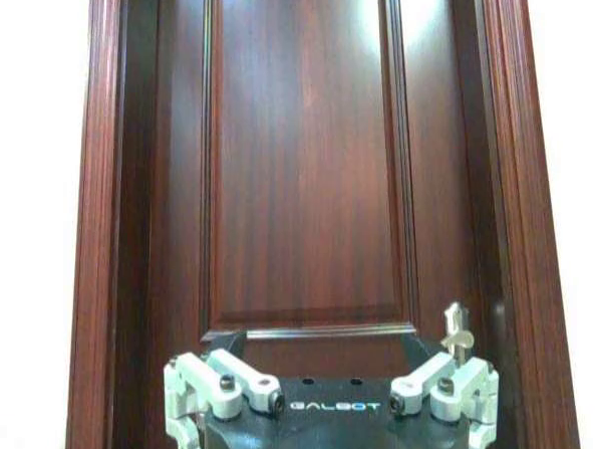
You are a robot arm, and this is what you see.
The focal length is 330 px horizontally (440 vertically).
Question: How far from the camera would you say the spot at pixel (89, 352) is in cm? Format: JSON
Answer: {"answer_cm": 60.6}

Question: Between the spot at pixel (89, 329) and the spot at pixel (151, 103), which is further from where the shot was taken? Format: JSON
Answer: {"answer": "spot at pixel (151, 103)"}

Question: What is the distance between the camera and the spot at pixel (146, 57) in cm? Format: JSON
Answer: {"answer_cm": 73.6}

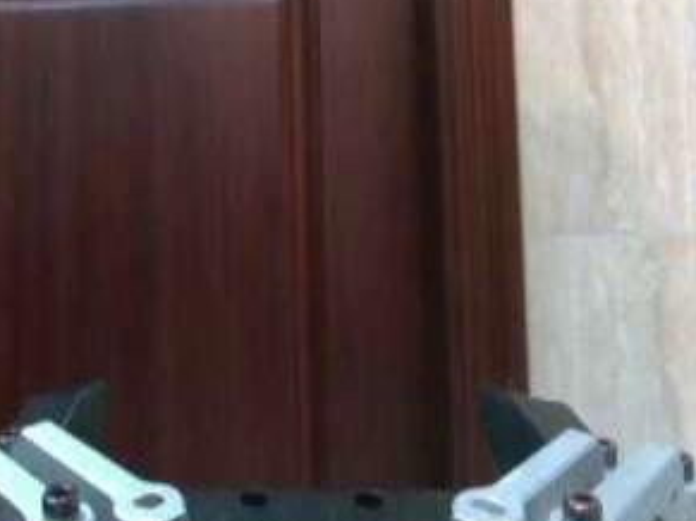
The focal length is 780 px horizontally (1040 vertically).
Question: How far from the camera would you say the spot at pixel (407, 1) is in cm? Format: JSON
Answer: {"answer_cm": 89.9}

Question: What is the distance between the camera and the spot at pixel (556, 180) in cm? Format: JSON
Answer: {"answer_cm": 82.1}

